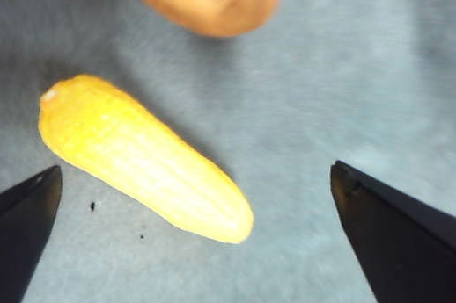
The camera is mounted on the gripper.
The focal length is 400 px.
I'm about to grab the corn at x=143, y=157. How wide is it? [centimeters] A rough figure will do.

4 centimeters

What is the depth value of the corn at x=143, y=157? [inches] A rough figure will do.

7 inches

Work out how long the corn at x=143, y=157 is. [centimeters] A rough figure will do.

13 centimeters

